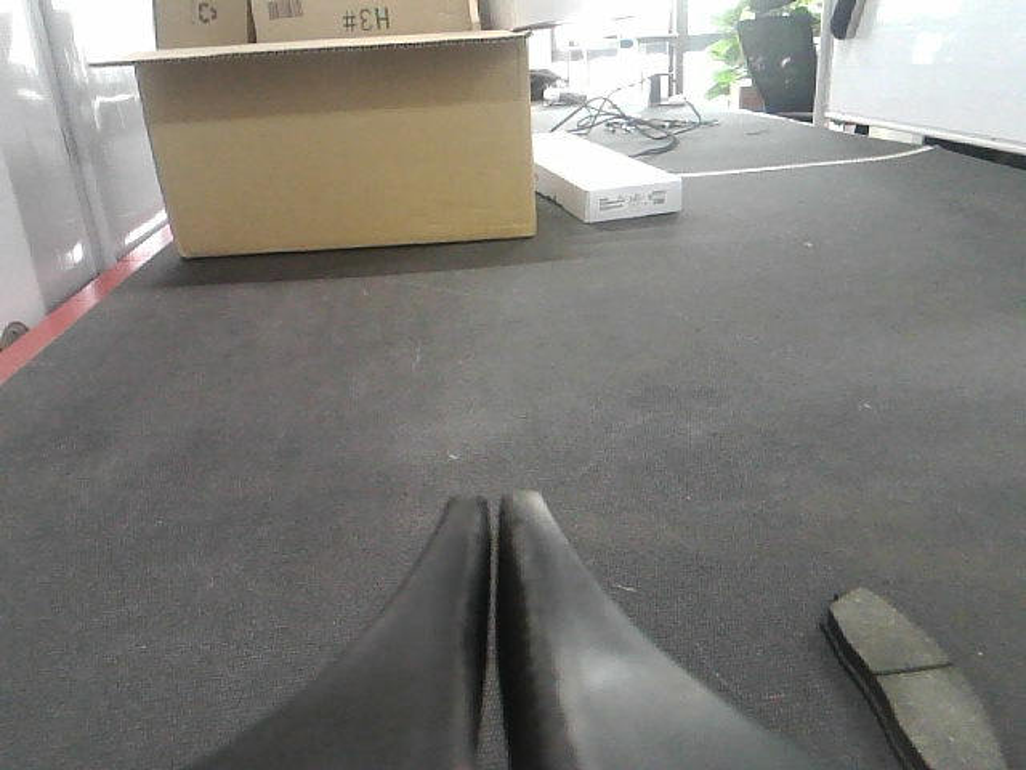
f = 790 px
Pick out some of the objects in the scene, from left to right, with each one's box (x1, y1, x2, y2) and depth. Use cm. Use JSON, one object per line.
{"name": "large cardboard box", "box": [106, 32, 535, 257], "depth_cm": 95.1}
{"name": "white box", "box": [532, 133, 683, 223], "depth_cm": 109.5}
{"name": "whiteboard", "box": [824, 0, 1026, 154], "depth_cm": 139.2}

